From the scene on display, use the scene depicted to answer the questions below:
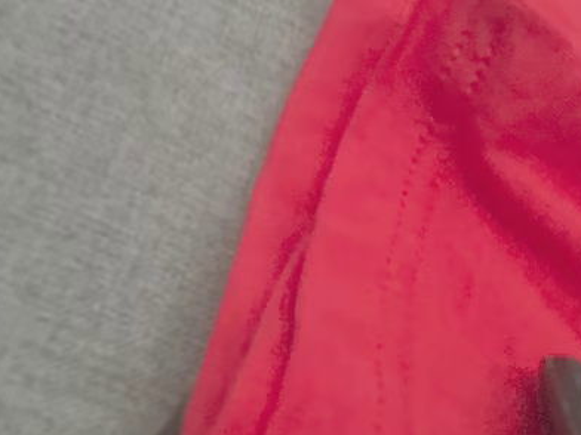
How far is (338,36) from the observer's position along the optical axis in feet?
0.45

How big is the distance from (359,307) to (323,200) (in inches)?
0.72

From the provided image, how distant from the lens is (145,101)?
118 mm

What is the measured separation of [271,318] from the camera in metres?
0.10

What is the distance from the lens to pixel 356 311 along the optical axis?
9.9cm

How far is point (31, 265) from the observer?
9.6cm

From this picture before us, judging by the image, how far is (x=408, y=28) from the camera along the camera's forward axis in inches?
5.38

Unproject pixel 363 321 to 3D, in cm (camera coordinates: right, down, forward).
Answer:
(1.0, 1.4, 9.8)

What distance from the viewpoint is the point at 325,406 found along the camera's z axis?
88 mm

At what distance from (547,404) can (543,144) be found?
5.1cm

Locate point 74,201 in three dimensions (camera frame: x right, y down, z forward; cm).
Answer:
(-2.8, -0.2, 10.3)

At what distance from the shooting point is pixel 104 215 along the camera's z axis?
10.4 centimetres

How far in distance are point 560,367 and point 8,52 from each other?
3.53 inches

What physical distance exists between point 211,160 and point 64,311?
0.03m

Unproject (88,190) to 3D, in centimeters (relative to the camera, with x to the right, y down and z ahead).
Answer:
(-2.7, -0.3, 10.5)

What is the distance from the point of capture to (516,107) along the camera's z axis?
125mm

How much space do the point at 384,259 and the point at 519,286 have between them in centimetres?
2.5
